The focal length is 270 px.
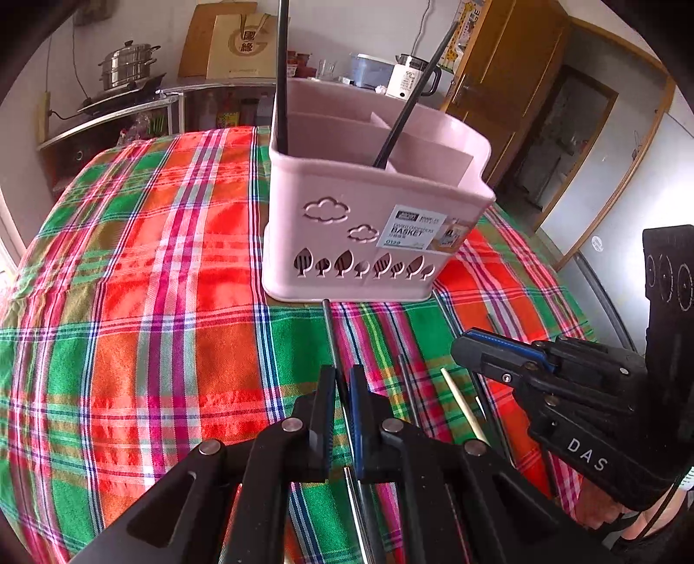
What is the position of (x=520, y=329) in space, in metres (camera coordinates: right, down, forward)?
(0.186, 0.028, 0.236)

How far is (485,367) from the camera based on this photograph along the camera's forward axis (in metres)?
0.124

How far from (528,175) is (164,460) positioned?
3987 millimetres

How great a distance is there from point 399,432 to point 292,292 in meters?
0.139

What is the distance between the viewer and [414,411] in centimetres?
16.4

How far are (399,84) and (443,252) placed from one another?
110.4 centimetres

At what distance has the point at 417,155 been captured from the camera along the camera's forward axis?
0.160 metres

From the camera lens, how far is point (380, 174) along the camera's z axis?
12.3cm

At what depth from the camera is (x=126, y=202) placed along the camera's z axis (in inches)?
8.35

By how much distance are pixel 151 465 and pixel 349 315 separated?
0.173 m

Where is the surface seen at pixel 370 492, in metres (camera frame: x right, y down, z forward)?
(0.016, 0.111, 0.128)

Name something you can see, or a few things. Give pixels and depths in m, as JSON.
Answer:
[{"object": "pink basket", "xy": [369, 226], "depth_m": 0.156}, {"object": "thin grey metal chopstick", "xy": [330, 334], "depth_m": 0.180}, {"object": "plaid tablecloth", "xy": [152, 303], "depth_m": 0.158}]

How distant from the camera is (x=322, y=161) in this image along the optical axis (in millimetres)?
114

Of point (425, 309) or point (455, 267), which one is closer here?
point (425, 309)

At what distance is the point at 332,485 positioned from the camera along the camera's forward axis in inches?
5.00

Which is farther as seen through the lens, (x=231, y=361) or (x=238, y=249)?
(x=238, y=249)

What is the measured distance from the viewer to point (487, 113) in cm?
99.7

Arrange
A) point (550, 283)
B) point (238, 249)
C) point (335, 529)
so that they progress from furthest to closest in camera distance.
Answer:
1. point (550, 283)
2. point (238, 249)
3. point (335, 529)
